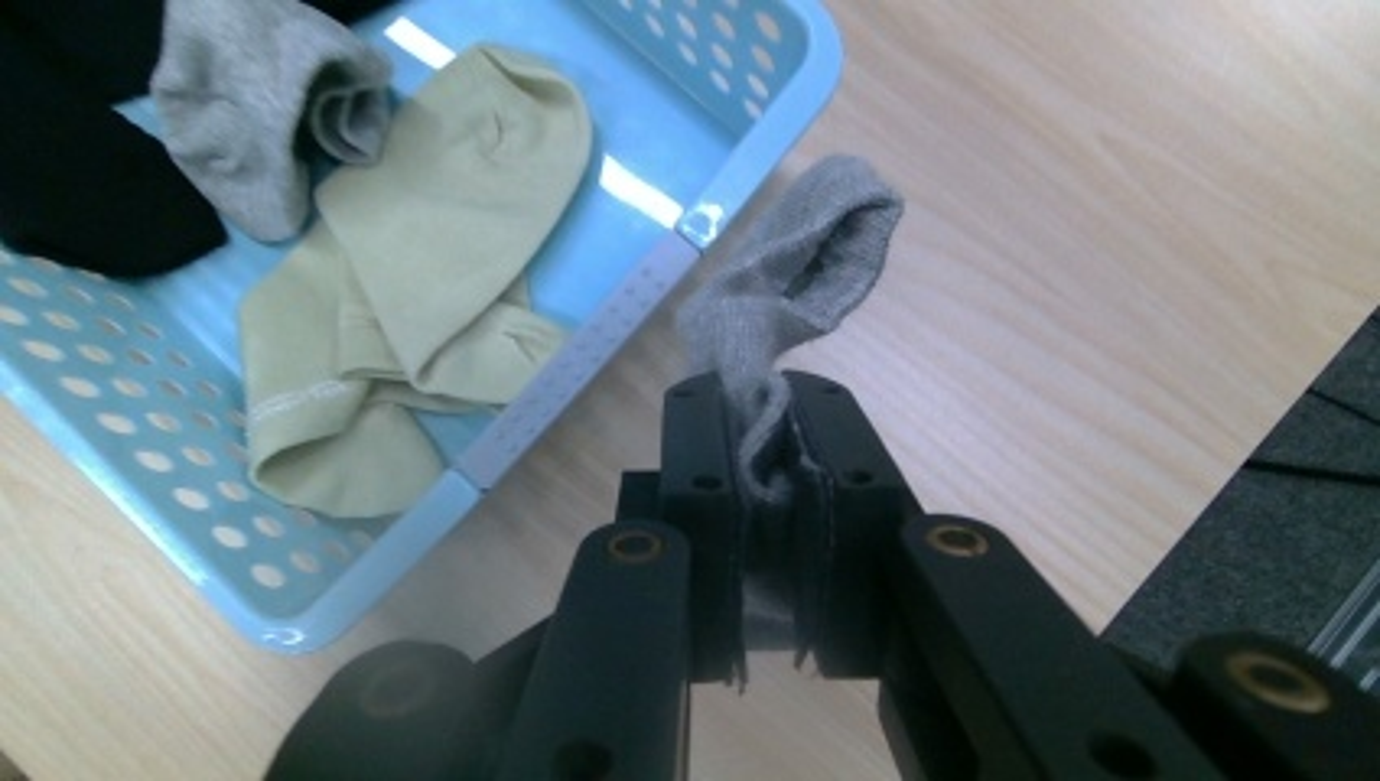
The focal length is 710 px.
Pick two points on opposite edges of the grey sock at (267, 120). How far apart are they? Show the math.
Actual size: about 7.9 cm
Edges: (161, 120), (385, 120)
Apparent size = 385 - 161 = 224 px
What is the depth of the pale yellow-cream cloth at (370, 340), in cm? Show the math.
Actual size: about 15.6 cm
Edges: (252, 466), (584, 113)
Apparent size = sqrt((584 - 252)^2 + (466 - 113)^2) = 485 px
Distance = focal length * actual size / apparent size = 710 * 15.6 / 485 = 22.8 cm
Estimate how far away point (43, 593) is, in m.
0.262
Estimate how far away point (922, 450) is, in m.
0.249
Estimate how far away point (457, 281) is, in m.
0.243
